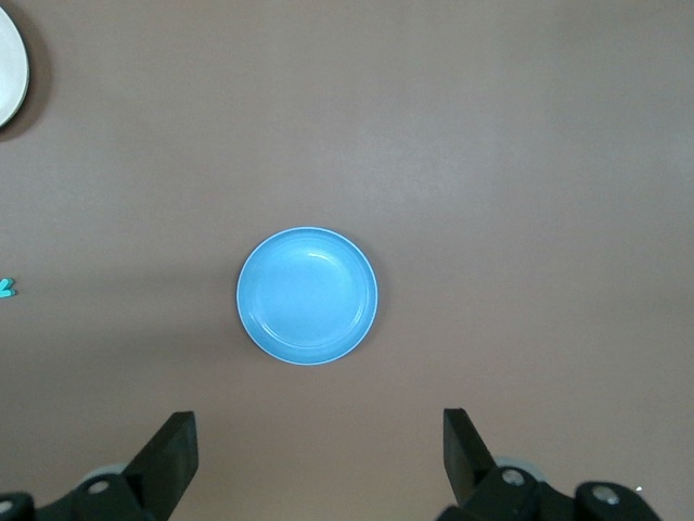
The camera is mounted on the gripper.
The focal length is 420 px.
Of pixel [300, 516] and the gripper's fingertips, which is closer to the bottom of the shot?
pixel [300, 516]
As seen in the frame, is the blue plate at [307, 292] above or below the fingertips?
above
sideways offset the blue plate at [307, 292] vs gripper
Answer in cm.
4.5 cm to the left
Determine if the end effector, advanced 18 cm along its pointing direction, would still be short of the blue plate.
yes
